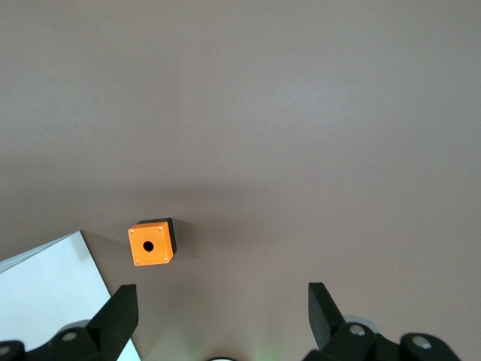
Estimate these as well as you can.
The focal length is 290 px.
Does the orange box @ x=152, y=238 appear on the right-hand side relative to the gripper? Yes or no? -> no
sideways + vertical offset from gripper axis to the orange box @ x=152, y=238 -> 0.162 meters to the left; 0.100 meters down.
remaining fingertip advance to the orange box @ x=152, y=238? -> 0.403 meters.
